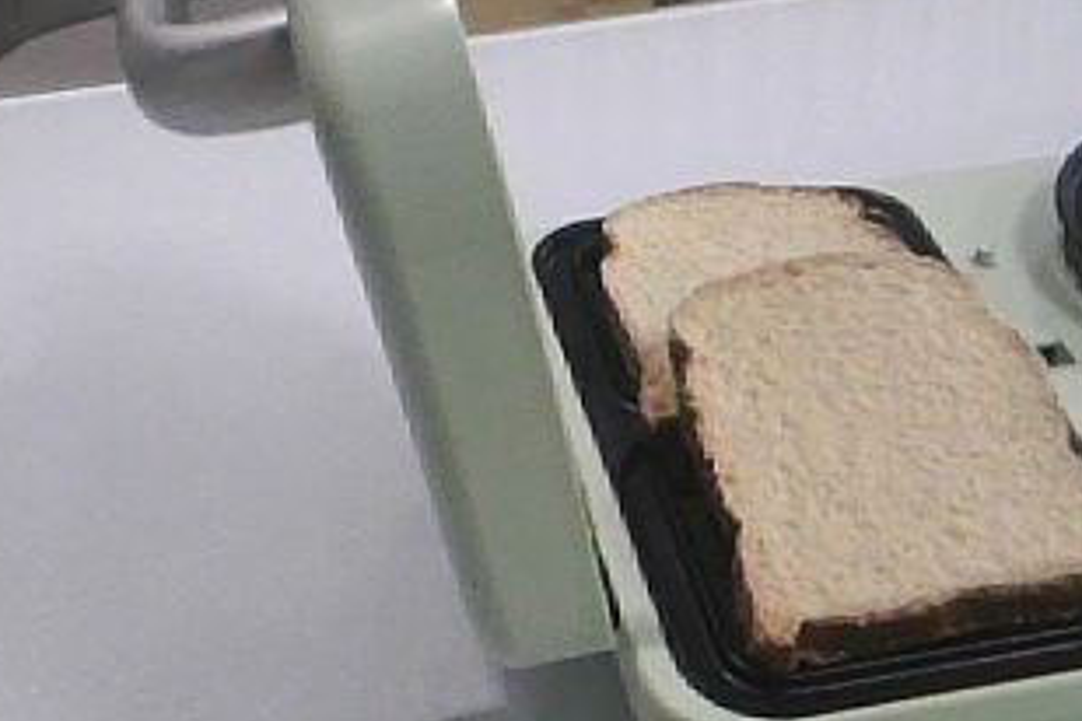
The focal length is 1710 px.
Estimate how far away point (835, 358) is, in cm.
48.8
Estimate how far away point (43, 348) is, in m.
0.67
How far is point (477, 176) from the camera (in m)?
0.31
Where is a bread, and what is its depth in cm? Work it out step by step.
Pixel: (880, 432)
Endpoints: (717, 492), (1060, 406)
Size in the image = √((1060 − 717)² + (492 − 406)²) = 354 px
Physical size ≈ 9.9 cm
Depth = focal length × physical size ÷ size in the image = 1710 × 9.9 ÷ 354 = 47.8 cm
